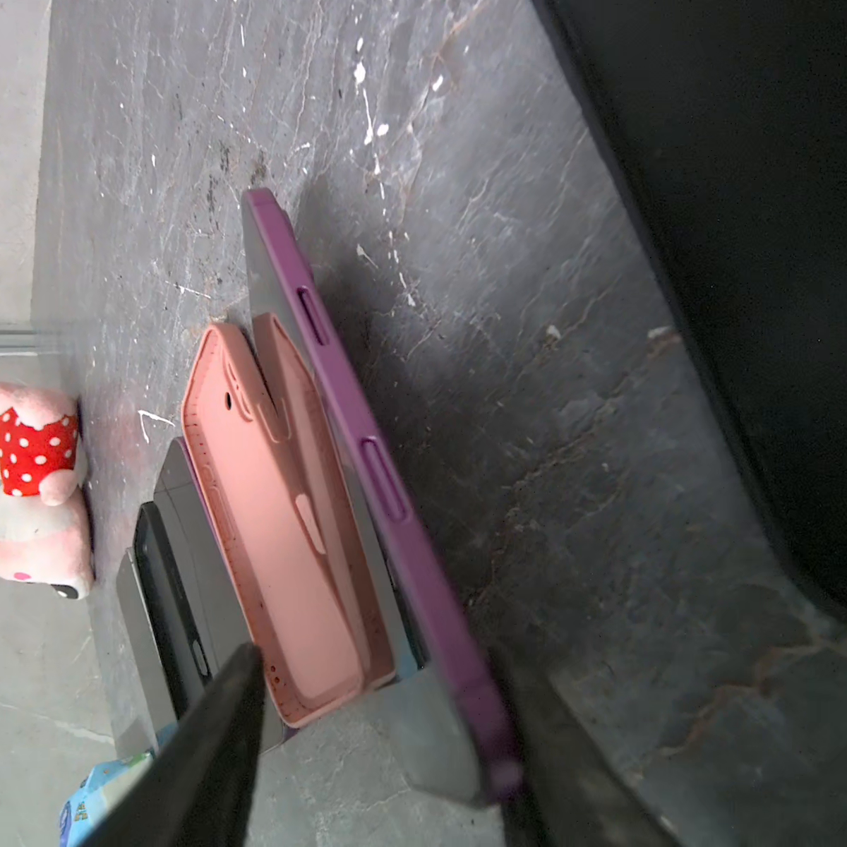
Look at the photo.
I need to move sideways to line up with the pink silicone case at (258, 501), and the move is 51 mm to the left.
The straight-line distance between the gripper tips and the purple-edged phone at (474, 725) is 27 mm.
The remaining forward travel before the fingers are even with the pink silicone case at (258, 501) is 103 mm.
